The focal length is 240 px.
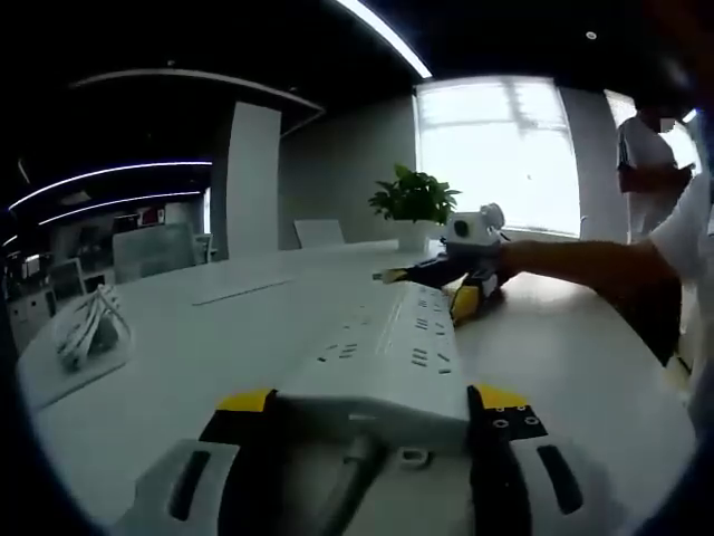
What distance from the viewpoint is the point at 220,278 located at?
0.480 metres

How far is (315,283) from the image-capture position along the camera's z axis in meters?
0.432

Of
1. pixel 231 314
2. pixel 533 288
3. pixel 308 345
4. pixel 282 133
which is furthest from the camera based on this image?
pixel 282 133

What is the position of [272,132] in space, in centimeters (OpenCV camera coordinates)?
(-118.3, -186.5, 237.7)

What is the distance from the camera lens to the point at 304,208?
10.726ft

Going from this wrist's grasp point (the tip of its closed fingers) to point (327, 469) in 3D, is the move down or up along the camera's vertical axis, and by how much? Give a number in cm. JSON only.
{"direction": "down", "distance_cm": 3.4}

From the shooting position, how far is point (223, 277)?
49.9cm

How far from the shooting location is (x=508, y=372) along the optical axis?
143 mm

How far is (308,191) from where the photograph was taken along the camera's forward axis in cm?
317.1

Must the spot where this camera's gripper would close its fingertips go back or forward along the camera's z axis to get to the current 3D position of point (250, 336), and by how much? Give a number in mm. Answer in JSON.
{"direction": "forward", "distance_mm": 87}

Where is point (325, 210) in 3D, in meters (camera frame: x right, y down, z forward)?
(-0.558, -0.940, 3.055)

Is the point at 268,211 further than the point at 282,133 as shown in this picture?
No

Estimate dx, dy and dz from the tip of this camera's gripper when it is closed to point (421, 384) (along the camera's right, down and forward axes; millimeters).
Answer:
(28, -2, -25)

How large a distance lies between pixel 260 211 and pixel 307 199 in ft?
2.815

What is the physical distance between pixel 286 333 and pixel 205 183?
6.077 metres

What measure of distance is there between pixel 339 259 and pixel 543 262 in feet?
1.841

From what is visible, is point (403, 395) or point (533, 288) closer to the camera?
point (403, 395)

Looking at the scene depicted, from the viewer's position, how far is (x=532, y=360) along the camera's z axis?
0.498 ft

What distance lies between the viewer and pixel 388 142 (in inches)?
93.28

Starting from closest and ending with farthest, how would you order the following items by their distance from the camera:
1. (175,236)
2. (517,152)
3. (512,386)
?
(512,386) < (175,236) < (517,152)

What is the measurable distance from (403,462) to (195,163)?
529.8 centimetres

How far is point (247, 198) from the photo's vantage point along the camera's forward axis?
2.358 meters

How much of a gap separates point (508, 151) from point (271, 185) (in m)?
2.691

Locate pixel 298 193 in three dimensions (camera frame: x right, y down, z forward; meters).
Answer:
(-1.027, -1.303, 3.286)

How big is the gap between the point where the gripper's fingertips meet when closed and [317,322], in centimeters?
13.8

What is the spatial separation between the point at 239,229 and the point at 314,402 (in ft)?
9.050

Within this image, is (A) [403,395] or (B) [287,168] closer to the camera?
(A) [403,395]
